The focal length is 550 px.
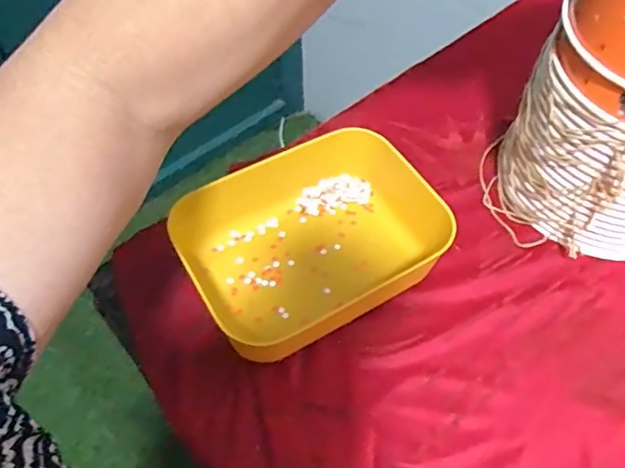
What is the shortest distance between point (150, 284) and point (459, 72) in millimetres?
384

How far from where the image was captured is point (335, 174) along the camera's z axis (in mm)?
495

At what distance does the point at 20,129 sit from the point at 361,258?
0.29m

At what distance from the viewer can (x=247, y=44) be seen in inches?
9.73

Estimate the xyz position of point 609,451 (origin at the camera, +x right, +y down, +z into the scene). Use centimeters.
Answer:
(20.0, 14.7, 37.1)

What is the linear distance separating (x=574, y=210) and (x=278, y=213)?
0.781ft

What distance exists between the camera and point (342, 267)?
17.74 inches

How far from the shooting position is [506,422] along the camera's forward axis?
15.05 inches

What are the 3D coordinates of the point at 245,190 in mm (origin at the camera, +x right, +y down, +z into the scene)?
(-55, -36, 451)

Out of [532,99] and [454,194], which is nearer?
[532,99]

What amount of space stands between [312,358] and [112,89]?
0.24 metres

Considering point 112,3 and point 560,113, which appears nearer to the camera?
point 112,3

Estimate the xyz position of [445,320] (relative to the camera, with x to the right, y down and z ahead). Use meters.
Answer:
(0.103, 0.067, 0.426)

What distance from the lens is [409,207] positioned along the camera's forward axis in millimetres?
465

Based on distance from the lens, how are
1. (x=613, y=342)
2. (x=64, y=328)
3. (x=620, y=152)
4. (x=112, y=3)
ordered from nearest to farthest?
(x=112, y=3)
(x=620, y=152)
(x=613, y=342)
(x=64, y=328)

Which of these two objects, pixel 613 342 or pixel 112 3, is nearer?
pixel 112 3

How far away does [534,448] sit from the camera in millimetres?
371

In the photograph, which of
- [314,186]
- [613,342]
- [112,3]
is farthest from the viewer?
[314,186]

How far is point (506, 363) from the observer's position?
0.41 m

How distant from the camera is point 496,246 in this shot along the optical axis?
0.46 metres

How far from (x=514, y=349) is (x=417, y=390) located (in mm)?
82

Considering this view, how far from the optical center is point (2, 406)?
0.19 m

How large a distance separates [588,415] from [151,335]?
1.060 feet
